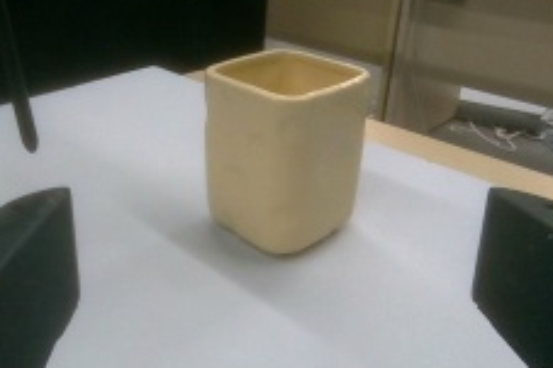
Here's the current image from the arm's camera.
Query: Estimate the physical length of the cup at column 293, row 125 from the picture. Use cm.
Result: 13.8 centimeters
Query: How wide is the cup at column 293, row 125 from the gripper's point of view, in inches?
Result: 3.8 inches
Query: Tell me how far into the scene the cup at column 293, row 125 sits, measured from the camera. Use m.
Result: 0.292 meters
